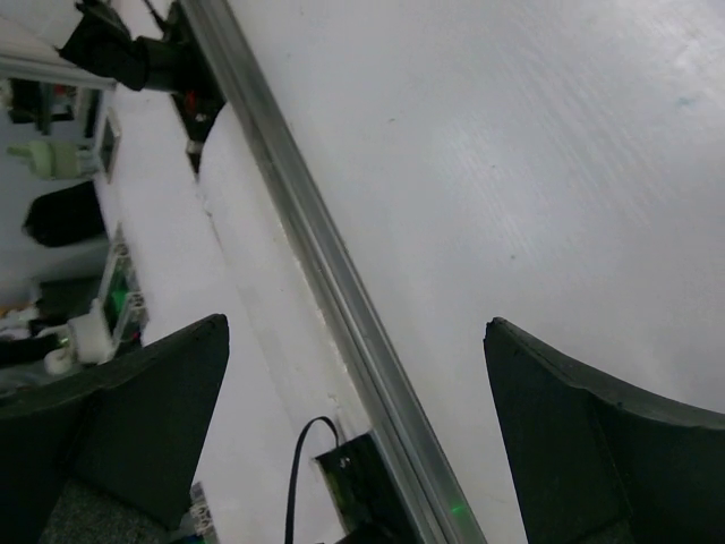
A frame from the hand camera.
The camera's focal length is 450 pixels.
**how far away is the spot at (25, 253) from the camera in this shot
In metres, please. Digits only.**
2.526

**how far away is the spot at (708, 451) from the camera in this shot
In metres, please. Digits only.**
0.050

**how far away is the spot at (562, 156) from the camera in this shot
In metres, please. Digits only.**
0.256

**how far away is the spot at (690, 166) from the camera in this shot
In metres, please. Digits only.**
0.213

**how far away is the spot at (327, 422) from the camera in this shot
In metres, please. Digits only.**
0.441

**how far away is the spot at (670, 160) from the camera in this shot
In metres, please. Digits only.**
0.219

